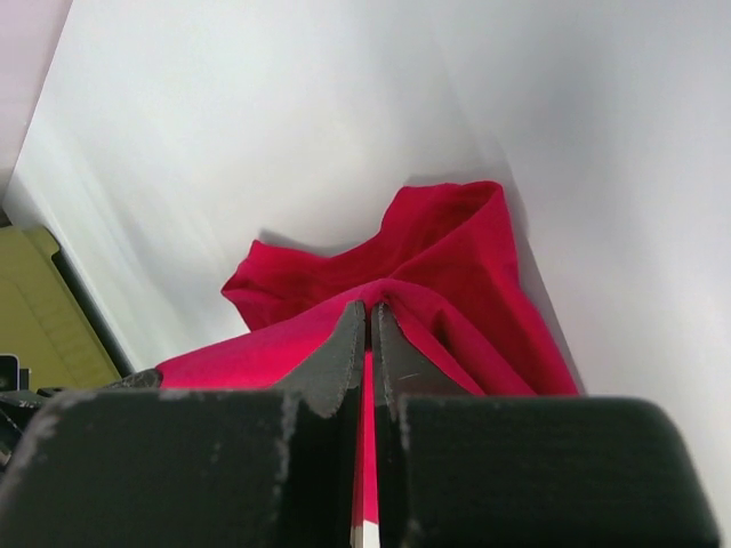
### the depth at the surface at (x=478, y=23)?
roughly 18.8 cm

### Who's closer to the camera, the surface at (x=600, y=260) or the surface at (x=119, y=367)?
the surface at (x=600, y=260)

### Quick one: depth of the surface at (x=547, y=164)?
roughly 19.1 cm

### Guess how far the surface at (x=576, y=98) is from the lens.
roughly 17.6 cm

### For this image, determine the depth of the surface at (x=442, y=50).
roughly 20.0 cm

